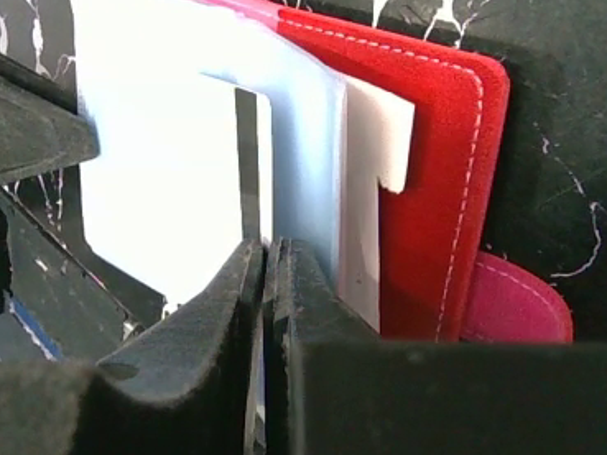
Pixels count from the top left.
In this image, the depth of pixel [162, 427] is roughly 5 centimetres.
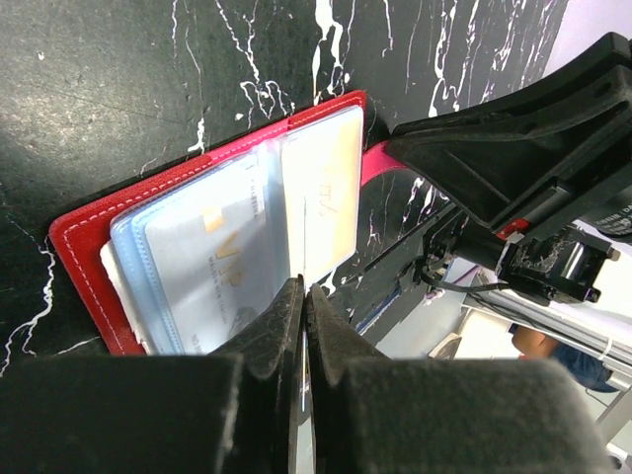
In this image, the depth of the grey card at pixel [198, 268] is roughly 15 centimetres.
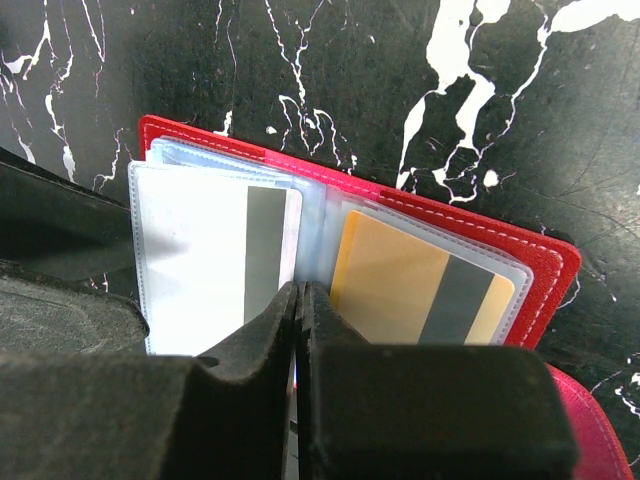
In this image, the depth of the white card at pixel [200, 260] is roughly 15 centimetres.
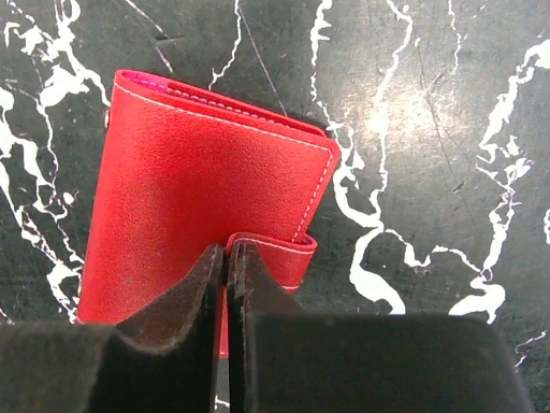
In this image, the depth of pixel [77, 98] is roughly 15 centimetres.
